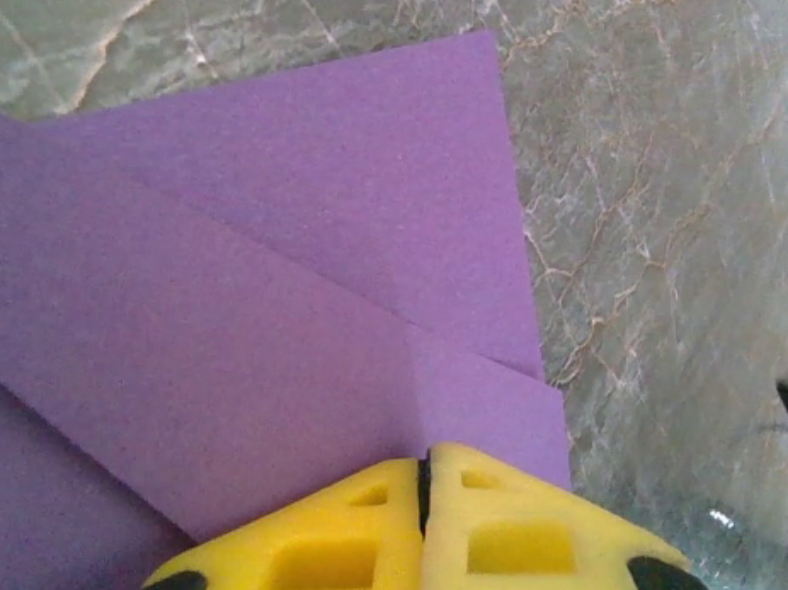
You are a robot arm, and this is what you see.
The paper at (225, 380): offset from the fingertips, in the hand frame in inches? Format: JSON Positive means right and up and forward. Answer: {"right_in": -0.9, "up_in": 1.0, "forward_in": -0.3}
